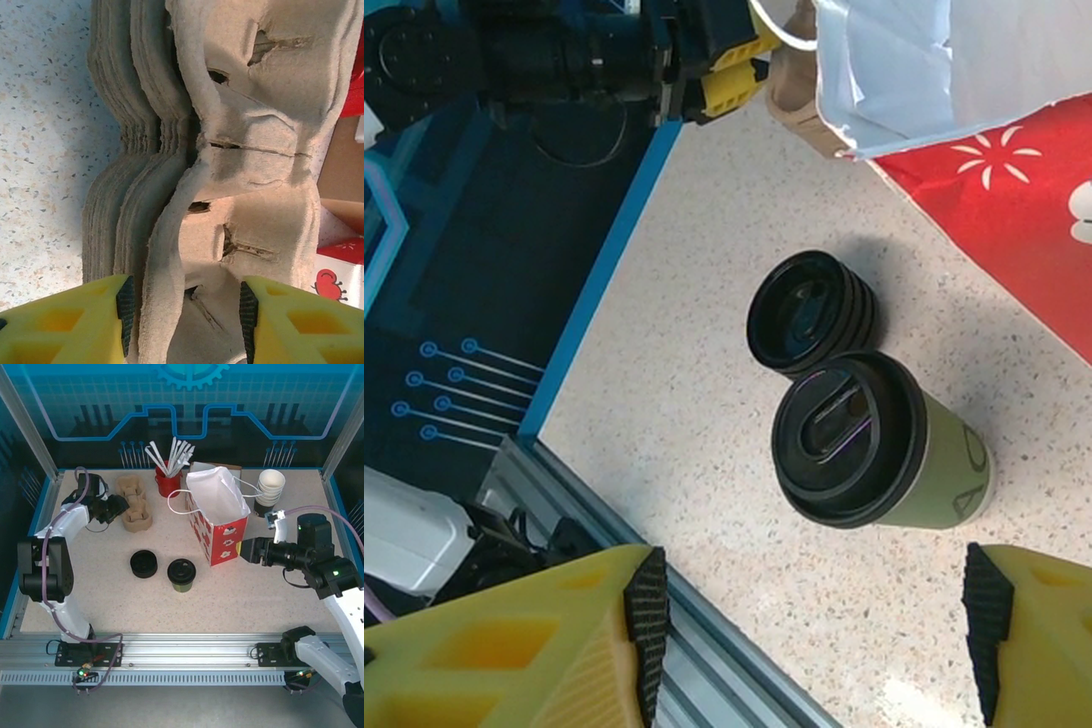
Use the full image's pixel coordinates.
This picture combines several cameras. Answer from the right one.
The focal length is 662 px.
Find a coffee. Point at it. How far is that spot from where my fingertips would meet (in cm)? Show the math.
Where the fingertips would meet: at (814, 575), depth ≈ 9.3 cm
Coffee: at (878, 445), depth ≈ 29.3 cm
Forward = object depth - fingertip depth = 29.3 - 9.3 = 20.0 cm
Right of the fingertips ≈ 3.2 cm
Down from the fingertips ≈ 1.7 cm
Total distance = √(forward² + right² + down²) = √(20.0² + 3.2² + 1.7²) = 20.3 cm
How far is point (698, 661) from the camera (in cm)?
48.1
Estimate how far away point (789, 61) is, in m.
0.500
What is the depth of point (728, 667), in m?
0.461
